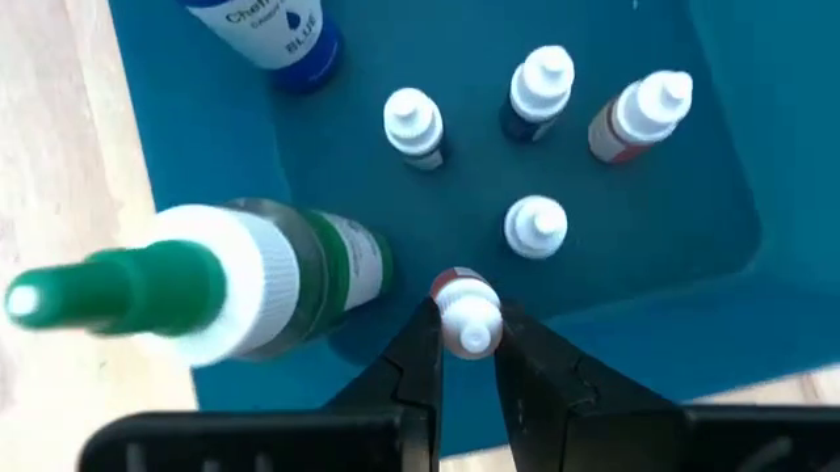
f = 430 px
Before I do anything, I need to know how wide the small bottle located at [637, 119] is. 1.9 cm
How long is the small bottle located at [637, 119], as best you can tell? 3.9 cm
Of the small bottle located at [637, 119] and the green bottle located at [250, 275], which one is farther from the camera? the small bottle
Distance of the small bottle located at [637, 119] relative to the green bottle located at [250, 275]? 11.6 cm
